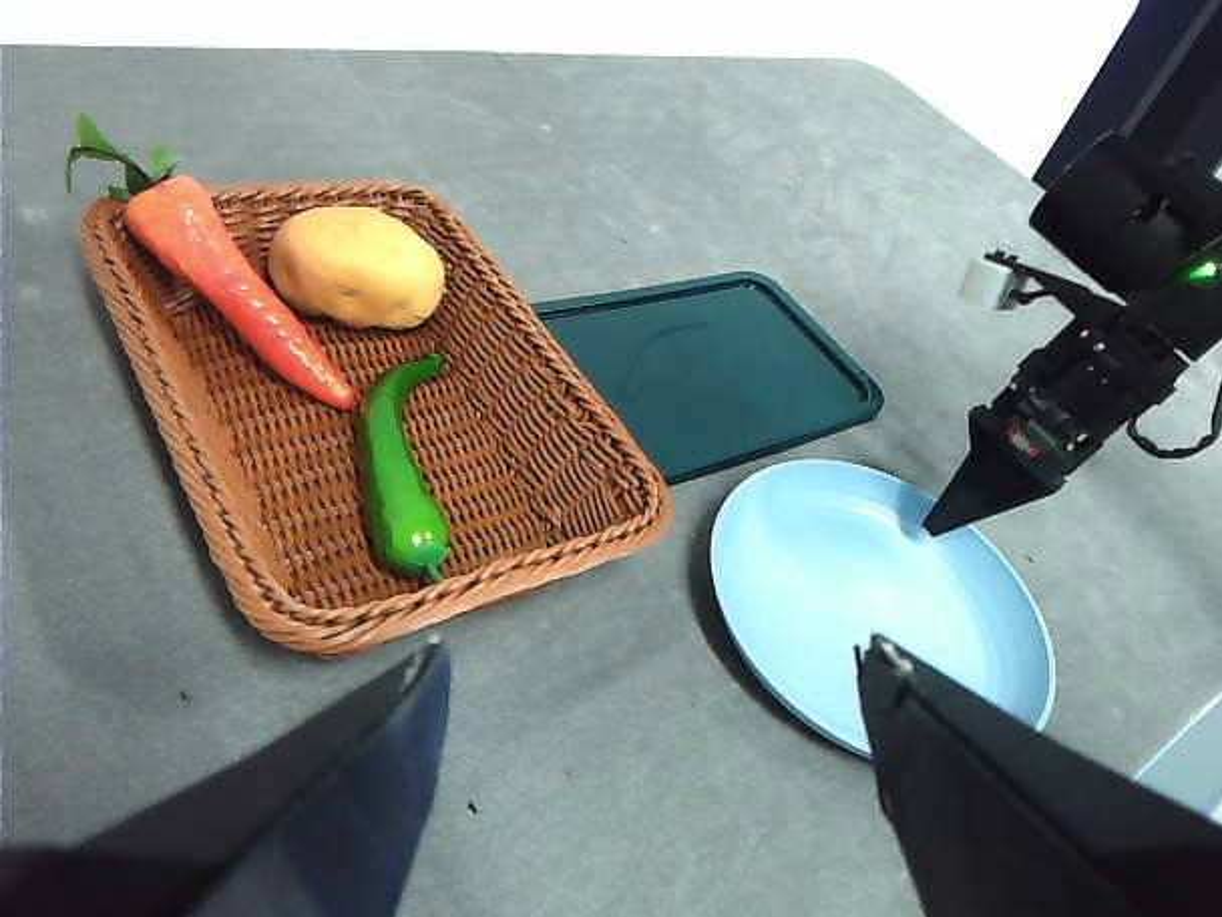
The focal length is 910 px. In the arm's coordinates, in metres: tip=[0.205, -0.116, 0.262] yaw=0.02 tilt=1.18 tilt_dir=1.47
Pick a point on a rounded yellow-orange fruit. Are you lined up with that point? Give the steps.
Rounded yellow-orange fruit: pixel (358, 264)
Where the gripper would land if it went straight down: below the picture
Gap right in the picture ≈ -0.113 m
Gap up in the picture ≈ 0.354 m
Picture right, in the arm's axes = (cos(yaw), sin(yaw)) = (cos(0.02), sin(0.02)) = (1.000, 0.020)
Picture up, in the arm's axes = (-sin(yaw), cos(yaw)) = (-0.020, 1.000)
Move = gap right × picture right + gap up × picture up = -0.113 × (1.000, 0.020) + 0.354 × (-0.020, 1.000) = (-0.120, 0.352) m
Target = tip + move = (0.205, -0.116) + (-0.120, 0.352) = (0.085, 0.236) m
Distance to move = √((-0.120)² + 0.352²) = 0.372 m
Lined up (within 0.02 m)? 0.372 ≥ 0.02, so no
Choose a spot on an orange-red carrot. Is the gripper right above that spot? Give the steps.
Orange-red carrot: pixel (232, 288)
Where the gripper would land if it went straight down: below the picture
Gap right in the picture ≈ -0.165 m
Gap up in the picture ≈ 0.317 m
Picture right, in the arm's axes = (cos(yaw), sin(yaw)) = (cos(0.02), sin(0.02)) = (1.000, 0.020)
Picture up, in the arm's axes = (-sin(yaw), cos(yaw)) = (-0.020, 1.000)
Move = gap right × picture right + gap up × picture up = -0.165 × (1.000, 0.020) + 0.317 × (-0.020, 1.000) = (-0.171, 0.314) m
Target = tip + move = (0.205, -0.116) + (-0.171, 0.314) = (0.034, 0.198) m
Distance to move = √((-0.171)² + 0.314²) = 0.358 m
Lined up (within 0.02 m)? 0.358 ≥ 0.02, so no
